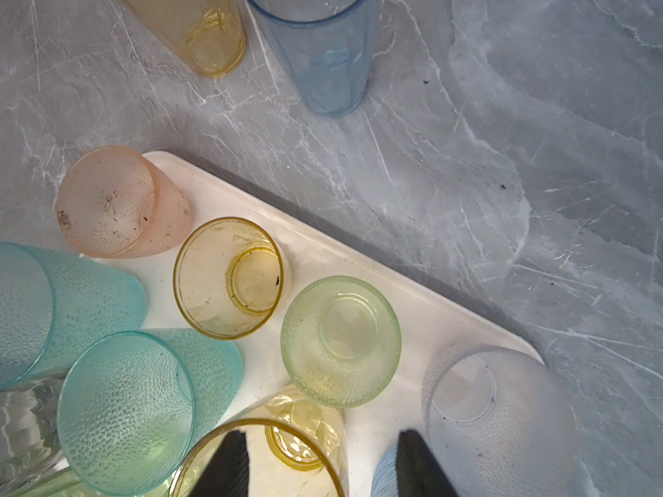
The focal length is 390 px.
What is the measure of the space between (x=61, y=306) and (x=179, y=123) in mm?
190

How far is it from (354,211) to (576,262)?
178mm

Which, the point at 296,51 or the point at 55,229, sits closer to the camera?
the point at 296,51

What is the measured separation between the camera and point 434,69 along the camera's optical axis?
1.100 ft

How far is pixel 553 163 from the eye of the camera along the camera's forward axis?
1.041 feet

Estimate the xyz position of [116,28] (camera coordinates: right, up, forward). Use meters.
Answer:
(-0.211, 0.203, 0.371)

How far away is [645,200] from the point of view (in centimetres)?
30.8

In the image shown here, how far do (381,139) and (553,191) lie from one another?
0.145 m

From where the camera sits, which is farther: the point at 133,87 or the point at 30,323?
the point at 133,87

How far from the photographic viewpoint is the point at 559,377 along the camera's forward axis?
0.302 metres

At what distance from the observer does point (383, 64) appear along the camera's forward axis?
0.340 metres

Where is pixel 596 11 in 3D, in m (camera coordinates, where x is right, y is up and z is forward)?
(0.227, 0.191, 0.326)

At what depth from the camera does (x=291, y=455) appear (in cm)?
30.5

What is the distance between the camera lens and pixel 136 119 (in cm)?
35.9

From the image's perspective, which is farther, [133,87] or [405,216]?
[133,87]

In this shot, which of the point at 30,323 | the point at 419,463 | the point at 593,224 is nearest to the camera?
the point at 419,463

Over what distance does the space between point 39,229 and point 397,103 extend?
34.3 centimetres

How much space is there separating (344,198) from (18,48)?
0.361 meters

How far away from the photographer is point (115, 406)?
0.220m

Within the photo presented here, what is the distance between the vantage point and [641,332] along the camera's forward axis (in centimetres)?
29.9

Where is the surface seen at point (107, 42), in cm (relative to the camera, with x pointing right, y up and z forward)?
(-21.8, 18.9, 37.0)

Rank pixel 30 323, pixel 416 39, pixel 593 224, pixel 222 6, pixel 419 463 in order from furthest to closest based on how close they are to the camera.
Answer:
pixel 416 39, pixel 593 224, pixel 222 6, pixel 30 323, pixel 419 463

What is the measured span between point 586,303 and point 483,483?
0.172 m
